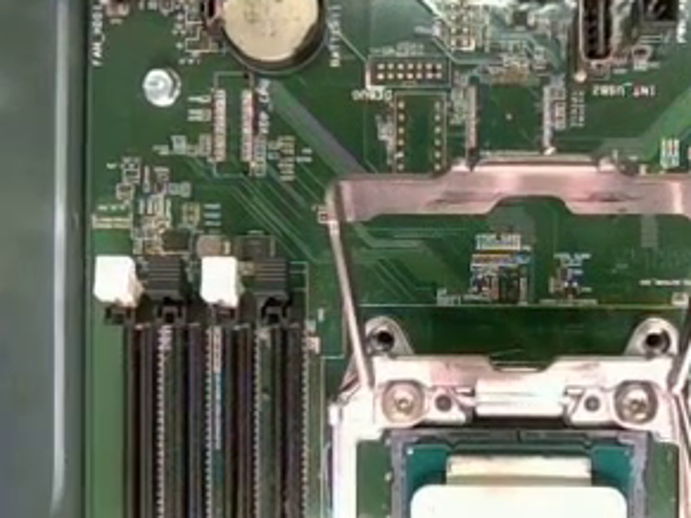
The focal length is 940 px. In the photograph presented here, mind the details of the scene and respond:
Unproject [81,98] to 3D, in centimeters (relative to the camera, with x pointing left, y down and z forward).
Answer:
(5.5, -3.4, 20.5)

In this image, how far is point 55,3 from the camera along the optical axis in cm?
19.8

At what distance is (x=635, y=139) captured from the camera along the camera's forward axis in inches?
7.37

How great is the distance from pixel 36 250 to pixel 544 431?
0.106 m

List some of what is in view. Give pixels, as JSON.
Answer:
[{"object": "cpu cover", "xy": [537, 188]}]

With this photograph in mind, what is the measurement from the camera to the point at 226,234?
20.0cm

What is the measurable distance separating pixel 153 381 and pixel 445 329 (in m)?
0.061

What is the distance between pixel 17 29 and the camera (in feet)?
0.601

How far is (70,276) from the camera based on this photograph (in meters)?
0.200

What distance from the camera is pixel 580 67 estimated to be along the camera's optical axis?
0.617ft

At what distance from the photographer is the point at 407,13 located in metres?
0.194

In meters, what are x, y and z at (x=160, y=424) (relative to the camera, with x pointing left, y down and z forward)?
(0.038, 0.034, 0.199)

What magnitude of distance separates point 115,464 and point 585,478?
0.096 metres

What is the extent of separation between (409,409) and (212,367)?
4.1 cm

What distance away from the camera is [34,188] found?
0.621 feet
